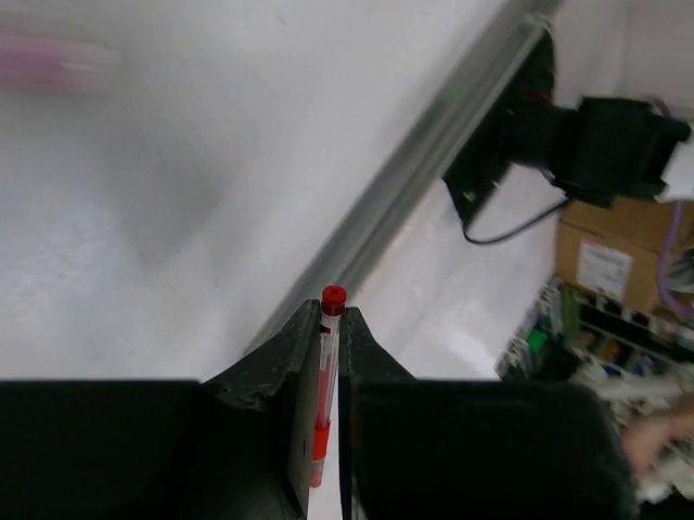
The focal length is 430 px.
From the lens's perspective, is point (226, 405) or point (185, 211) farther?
point (185, 211)

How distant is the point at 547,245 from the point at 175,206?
66.4 cm

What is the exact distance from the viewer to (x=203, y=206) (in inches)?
9.28

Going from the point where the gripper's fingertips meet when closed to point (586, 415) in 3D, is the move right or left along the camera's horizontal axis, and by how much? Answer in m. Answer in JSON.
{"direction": "right", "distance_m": 0.024}

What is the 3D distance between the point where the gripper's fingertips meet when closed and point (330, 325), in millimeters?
12

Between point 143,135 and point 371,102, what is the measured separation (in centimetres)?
16.0

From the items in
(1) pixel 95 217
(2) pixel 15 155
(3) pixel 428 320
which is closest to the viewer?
(2) pixel 15 155

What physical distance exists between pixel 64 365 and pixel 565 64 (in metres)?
0.56

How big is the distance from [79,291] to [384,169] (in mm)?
225

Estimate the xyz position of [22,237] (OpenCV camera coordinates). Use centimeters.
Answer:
(-13.9, -1.1, 18.0)

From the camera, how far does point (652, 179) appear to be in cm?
34.9

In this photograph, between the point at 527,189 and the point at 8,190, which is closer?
the point at 8,190

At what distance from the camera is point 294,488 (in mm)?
73

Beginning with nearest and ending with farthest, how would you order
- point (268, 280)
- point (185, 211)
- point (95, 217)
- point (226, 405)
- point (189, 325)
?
point (226, 405)
point (95, 217)
point (185, 211)
point (189, 325)
point (268, 280)

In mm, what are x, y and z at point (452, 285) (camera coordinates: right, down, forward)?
(127, 26, 513)

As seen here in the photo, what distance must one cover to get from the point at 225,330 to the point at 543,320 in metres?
0.73

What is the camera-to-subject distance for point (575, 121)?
0.37 metres

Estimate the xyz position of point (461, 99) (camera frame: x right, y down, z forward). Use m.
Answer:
(0.102, -0.147, 0.378)

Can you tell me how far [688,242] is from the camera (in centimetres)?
62.2

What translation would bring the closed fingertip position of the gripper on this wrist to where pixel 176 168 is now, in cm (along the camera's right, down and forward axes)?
(-8.1, -6.5, 6.7)

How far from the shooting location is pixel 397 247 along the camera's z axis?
384mm

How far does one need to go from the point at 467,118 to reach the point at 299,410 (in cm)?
37.0

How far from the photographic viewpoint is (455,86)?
1.193 feet

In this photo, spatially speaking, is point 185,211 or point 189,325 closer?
point 185,211

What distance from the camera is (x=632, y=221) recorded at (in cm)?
64.1

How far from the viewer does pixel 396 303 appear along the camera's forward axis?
0.42 meters

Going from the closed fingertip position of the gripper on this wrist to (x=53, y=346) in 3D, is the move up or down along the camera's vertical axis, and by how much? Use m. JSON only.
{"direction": "down", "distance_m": 0.024}
